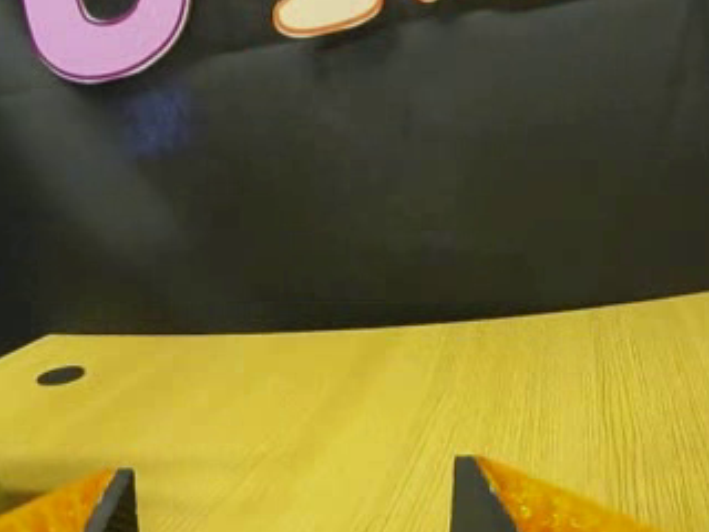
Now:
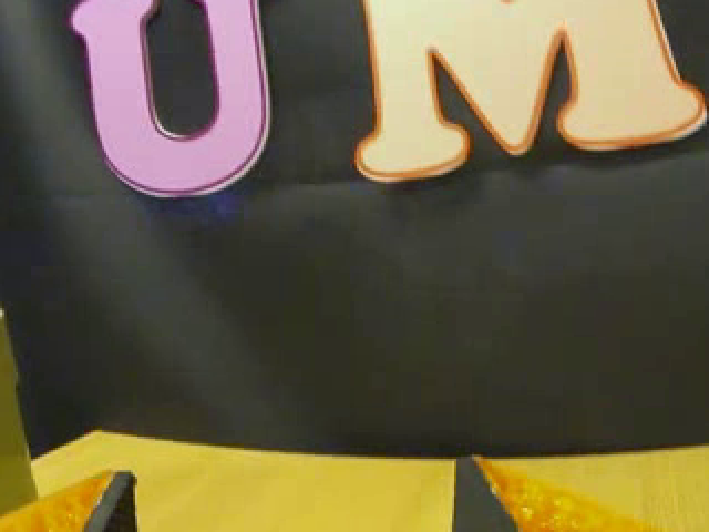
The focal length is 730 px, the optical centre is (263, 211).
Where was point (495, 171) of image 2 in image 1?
[411, 22]
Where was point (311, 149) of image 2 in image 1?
[232, 19]
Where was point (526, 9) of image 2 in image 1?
out of view
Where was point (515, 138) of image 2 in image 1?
out of view
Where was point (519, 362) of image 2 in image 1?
[454, 213]
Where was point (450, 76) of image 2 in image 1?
out of view
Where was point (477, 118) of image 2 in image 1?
out of view
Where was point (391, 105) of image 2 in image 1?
out of view
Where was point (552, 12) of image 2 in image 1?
out of view
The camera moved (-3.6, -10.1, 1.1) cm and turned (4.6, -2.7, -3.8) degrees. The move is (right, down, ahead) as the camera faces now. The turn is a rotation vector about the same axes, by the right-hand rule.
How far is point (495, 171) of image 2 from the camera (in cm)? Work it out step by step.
Same point in image 1: (411, 22)
Lens distortion: too large to triangulate
Estimated depth ≈ 69.7 cm
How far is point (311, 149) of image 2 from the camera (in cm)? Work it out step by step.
Same point in image 1: (232, 19)
Lens distortion: too large to triangulate
Estimated depth ≈ 78.7 cm
